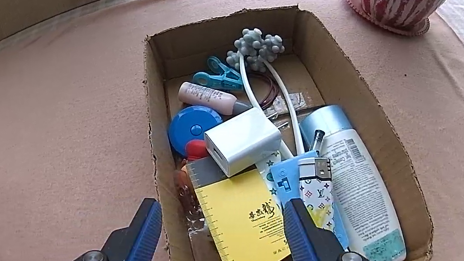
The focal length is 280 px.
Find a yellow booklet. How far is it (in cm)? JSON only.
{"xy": [243, 217], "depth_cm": 18.1}
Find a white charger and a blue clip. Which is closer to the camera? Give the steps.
White charger: pixel (246, 139), depth ≈ 19.5 cm
Blue clip: pixel (226, 78), depth ≈ 26.4 cm
Depths: 19.5 < 26.4
Closer: white charger
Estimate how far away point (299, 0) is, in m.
0.37
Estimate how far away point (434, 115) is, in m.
0.25
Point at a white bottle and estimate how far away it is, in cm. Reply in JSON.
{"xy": [369, 217], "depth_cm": 17.2}
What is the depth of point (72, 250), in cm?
21.1
